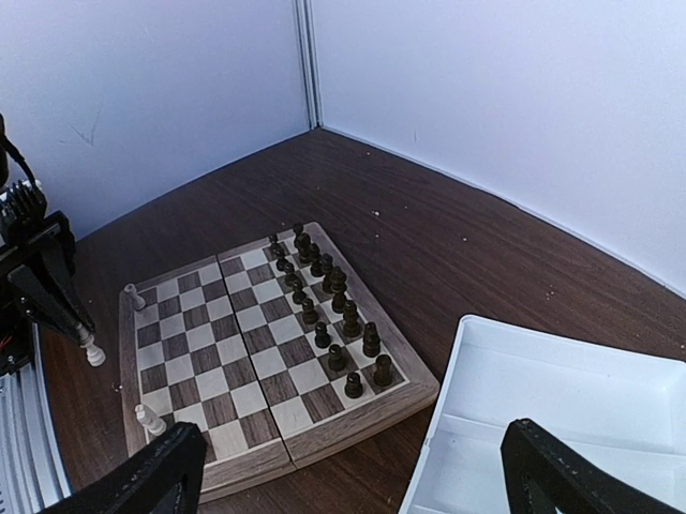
### Estimate the distance between the camera and the surface at (638, 130).
Close to 36.0 centimeters.

### How far off is the surface at (523, 301) from whoever took this picture?
It's roughly 39.7 centimeters from the lens.

### The surface at (551, 417) — depth?
28.1 centimeters.

### How much distance separates the camera from the surface at (570, 137)?
It's about 44.5 centimeters away.

